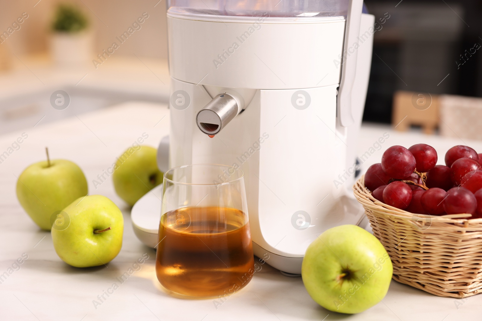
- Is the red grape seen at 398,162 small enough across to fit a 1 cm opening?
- no
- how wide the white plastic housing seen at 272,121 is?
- 17.4 cm
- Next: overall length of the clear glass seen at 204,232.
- 10.2 cm
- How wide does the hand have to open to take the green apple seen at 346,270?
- 6.5 cm
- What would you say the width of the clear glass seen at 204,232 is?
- 6.9 cm
